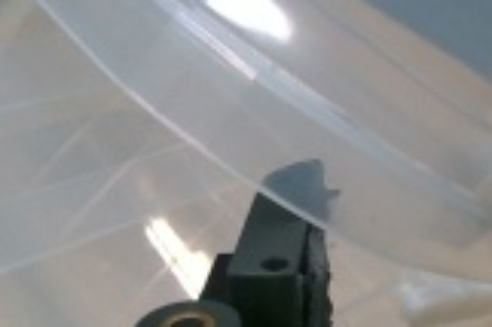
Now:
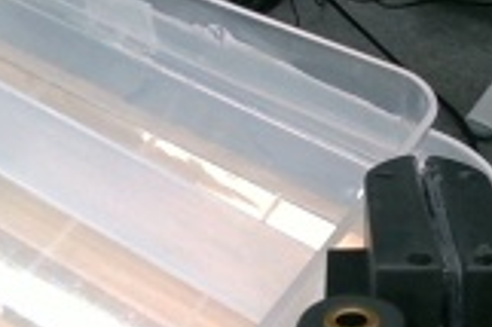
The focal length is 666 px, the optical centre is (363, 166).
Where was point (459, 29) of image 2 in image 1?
out of view
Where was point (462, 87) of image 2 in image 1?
out of view
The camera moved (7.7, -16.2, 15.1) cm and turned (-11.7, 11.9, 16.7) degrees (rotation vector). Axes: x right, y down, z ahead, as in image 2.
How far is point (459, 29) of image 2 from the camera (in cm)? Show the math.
In image 1: out of view, so can't triangulate
Estimated depth ≈ 163.0 cm
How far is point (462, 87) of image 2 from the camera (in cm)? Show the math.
In image 1: out of view, so can't triangulate
Estimated depth ≈ 147.1 cm
